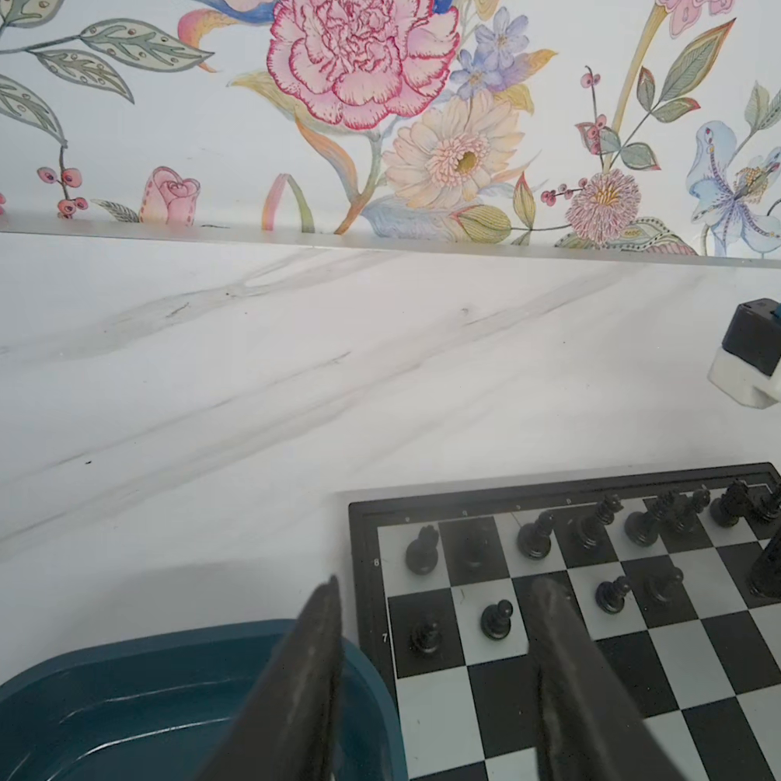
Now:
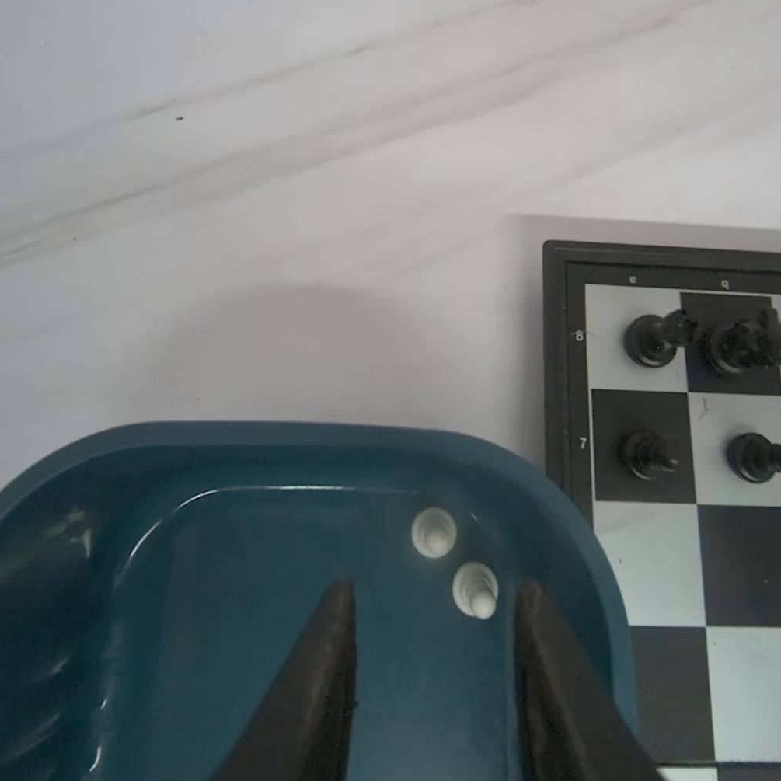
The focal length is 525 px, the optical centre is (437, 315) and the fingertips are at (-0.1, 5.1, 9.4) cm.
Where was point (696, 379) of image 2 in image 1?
[455, 577]
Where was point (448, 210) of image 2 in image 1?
[286, 496]
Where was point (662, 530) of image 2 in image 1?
[445, 690]
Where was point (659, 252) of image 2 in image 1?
[423, 499]
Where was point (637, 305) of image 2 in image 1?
[411, 535]
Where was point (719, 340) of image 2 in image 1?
[464, 548]
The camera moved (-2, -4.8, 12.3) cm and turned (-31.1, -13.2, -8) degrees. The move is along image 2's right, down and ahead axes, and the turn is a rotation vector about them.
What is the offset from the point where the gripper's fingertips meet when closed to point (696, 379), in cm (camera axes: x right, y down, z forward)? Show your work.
In image 1: (455, 577)
Lens distortion: small
With the camera's turn undone = (455, 577) rotated by (31.1, 13.2, 8) degrees = (558, 284)
Shift in x = 558 − 696 = -138 px
Pixels from centre = 558 − 437 = 121 px
Depth = (focal length × move right − pixels from centre × move ahead) / shift = (525 × (-2) − 121 × 12.3) / (-138) = (-1050 − 1488.3) / (-138) = -2538.3 / (-138) = 18.4 cm
Right of the camera = (x − centre x) × depth / focal length = (696 − 437) × 18.4 / 525 = 9.1 cm
Down from the camera = (y − centre y) × depth / focal length = (379 − 315) × 18.4 / 525 = 2.2 cm
From the fingertips = (right, down, depth) − fingertips = (9.1, 2.2, 18.4) − (-0.1, 5.1, 9.4) = (9.2, -2.9, 9.0) cm
Would the fingertips close on that exact spot? no
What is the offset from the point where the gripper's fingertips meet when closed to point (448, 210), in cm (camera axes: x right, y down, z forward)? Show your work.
In image 1: (286, 496)
Lens distortion: small
With the camera's turn undone = (286, 496) rotated by (31.1, 13.2, 8) degrees = (413, 188)
Shift in x = 413 − 448 = -35 px
Pixels from centre = 413 − 437 = -24 px
Depth = (focal length × move right − pixels from centre × move ahead) / shift = (525 × (-2) − (-24) × 12.3) / (-35) = (-1050 − (-295.2)) / (-35) = -754.8 / (-35) = 21.6 cm
Right of the camera ≈ 0.5 cm
Down from the camera ≈ -4.0 cm
From the fingertips = (right, down, depth) − fingertips = (0.5, -4.0, 21.6) − (-0.1, 5.1, 9.4) = (0.6, -9.1, 12.2) cm
Would the fingertips close on that exact spot? no
